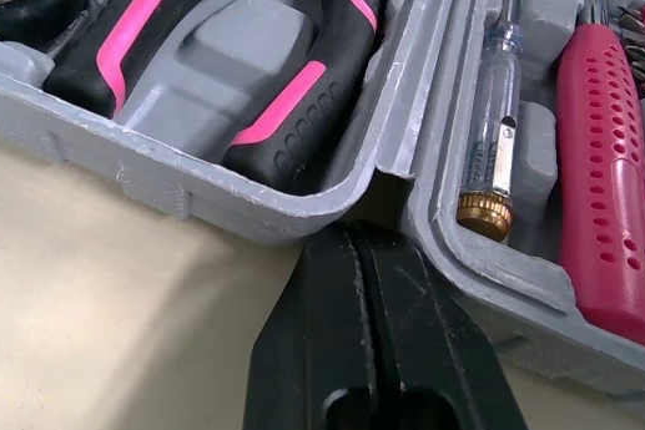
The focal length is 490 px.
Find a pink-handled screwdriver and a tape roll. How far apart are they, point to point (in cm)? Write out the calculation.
Pink-handled screwdriver: pixel (609, 178), depth ≈ 10.3 cm
Tape roll: pixel (5, 18), depth ≈ 8.6 cm
Gap in the image plane ≈ 12.1 cm
Depth gap = 10.3 − 8.6 = 1.7 cm
Distance = √(gap in the image plane² + depth gap²) = √(12.1² + 1.7²) = 12.2 cm
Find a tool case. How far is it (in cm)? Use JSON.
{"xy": [192, 197], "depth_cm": 8.1}
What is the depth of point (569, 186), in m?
0.105
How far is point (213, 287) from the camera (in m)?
0.091
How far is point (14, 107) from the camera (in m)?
0.074
